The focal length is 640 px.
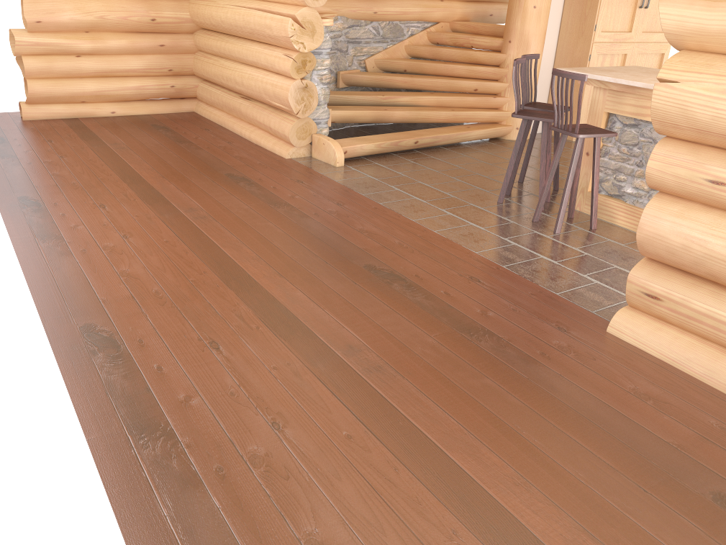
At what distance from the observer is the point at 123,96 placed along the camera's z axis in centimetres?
902

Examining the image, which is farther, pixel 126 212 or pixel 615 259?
pixel 126 212

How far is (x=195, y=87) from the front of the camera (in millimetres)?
9502

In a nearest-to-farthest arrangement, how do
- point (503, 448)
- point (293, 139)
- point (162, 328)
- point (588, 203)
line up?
point (503, 448)
point (162, 328)
point (588, 203)
point (293, 139)

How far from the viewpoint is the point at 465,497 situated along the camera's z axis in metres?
2.58

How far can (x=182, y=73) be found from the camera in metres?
9.40

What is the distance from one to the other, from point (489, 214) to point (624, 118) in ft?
4.62

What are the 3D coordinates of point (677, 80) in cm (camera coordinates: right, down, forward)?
(164, -100, 334)

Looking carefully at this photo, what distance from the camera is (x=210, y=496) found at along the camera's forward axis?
251 cm

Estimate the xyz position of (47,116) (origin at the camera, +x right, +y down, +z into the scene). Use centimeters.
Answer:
(-427, -210, 861)

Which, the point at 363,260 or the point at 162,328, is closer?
the point at 162,328

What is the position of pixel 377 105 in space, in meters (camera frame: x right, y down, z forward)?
(0.19, -2.20, 8.41)

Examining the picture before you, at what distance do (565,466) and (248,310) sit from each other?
81.0 inches

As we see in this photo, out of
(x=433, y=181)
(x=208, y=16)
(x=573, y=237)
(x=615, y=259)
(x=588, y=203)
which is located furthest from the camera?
(x=208, y=16)

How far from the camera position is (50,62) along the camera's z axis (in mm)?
8389

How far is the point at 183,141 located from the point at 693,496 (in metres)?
6.82

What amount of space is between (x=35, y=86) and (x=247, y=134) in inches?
116

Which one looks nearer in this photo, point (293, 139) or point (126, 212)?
point (126, 212)

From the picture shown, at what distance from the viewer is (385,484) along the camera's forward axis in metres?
2.62

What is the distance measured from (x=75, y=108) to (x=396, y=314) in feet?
22.3

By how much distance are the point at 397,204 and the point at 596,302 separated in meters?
2.29

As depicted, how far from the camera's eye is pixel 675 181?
3.48 metres

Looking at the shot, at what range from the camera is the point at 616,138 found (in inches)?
224
